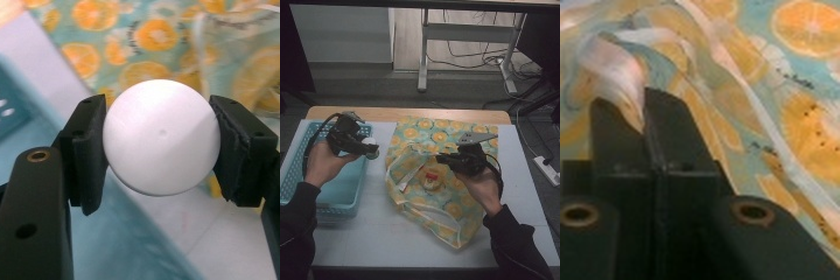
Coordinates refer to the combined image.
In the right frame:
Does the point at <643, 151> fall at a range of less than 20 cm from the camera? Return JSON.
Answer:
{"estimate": true}
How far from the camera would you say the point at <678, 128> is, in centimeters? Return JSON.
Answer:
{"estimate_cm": 10.2}
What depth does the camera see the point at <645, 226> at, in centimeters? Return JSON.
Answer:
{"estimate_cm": 8.6}
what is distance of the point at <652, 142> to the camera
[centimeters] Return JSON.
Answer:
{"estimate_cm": 9.4}
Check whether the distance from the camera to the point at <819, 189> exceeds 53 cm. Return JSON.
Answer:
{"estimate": false}
